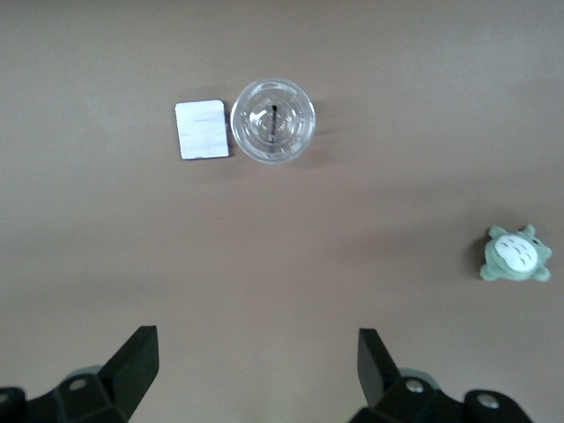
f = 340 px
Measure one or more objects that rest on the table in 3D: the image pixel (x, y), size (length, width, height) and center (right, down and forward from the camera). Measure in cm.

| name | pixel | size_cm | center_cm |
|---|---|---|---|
| green plush toy | [519, 256] | [9.6, 8.2, 7.2] | [38.3, 7.1, 55.3] |

